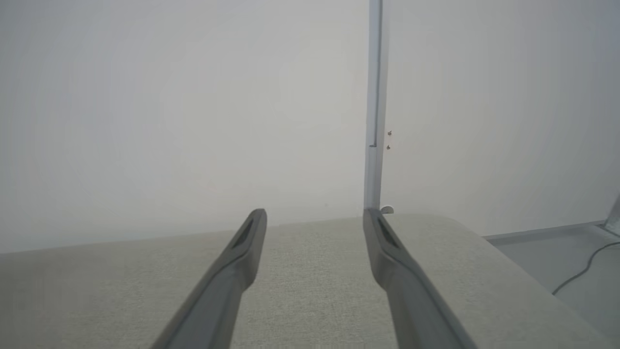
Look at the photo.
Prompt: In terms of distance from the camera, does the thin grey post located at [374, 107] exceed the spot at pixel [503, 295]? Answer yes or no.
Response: yes

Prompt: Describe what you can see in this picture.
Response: Two grey gripper fingers reach over a bare greyish-beige surface, with pale panels and an upright metal post behind it and a dark cable off to the right.

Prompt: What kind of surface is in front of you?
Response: A plain, greyish-beige tabletop-like surface

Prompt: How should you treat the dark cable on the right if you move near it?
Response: Keep clear of it so that you don't snag or pull it.

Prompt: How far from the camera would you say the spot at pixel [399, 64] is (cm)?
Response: about 56.8 cm

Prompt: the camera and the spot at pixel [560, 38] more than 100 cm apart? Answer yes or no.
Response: no

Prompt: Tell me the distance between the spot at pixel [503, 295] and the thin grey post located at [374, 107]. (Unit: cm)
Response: about 43.8 cm

